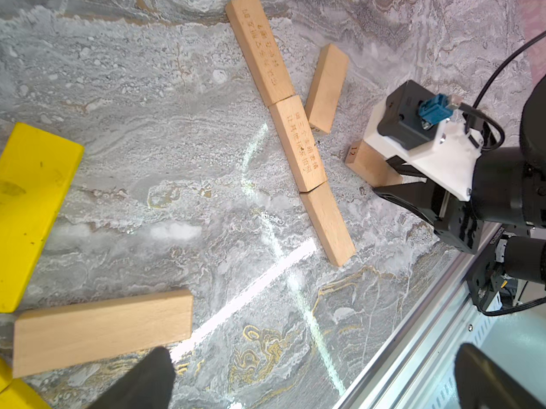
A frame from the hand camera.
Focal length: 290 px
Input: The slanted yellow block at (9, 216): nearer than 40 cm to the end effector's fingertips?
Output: Yes.
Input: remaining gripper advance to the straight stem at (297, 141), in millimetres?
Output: 178 mm forward.
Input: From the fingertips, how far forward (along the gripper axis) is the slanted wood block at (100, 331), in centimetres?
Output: Something like 5.8 cm.
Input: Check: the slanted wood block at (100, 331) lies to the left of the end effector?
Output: Yes.
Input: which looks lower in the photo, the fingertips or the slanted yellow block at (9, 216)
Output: The fingertips are lower in the photo.
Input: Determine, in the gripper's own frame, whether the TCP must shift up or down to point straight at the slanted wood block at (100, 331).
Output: Go down.
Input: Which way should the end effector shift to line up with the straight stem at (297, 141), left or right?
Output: Easy: left.
